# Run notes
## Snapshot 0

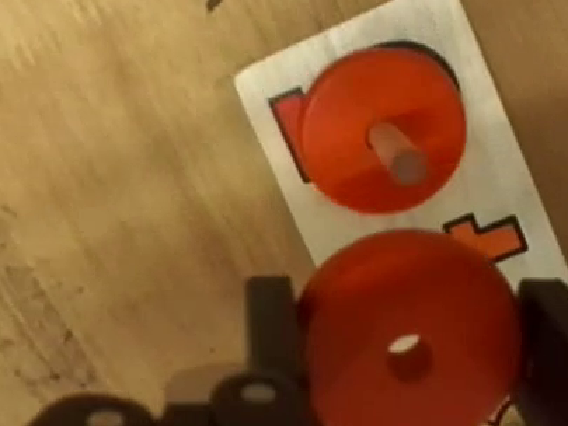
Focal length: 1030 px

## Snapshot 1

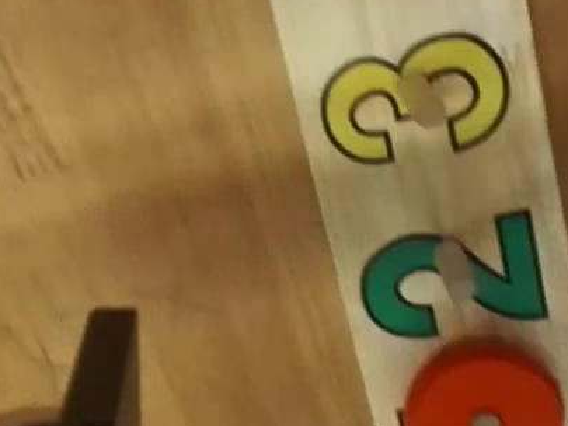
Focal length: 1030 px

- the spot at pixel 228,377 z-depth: 267 millimeters.
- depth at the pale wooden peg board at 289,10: 236 millimeters.
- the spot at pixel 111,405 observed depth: 125 millimeters.
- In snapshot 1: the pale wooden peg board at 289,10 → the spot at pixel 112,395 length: 131 millimeters.
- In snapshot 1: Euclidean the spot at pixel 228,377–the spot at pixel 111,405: 143 millimeters.
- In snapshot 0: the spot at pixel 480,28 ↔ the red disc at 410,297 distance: 95 millimeters.
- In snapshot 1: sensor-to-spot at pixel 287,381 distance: 267 millimeters.
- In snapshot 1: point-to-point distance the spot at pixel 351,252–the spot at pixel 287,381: 39 millimeters.
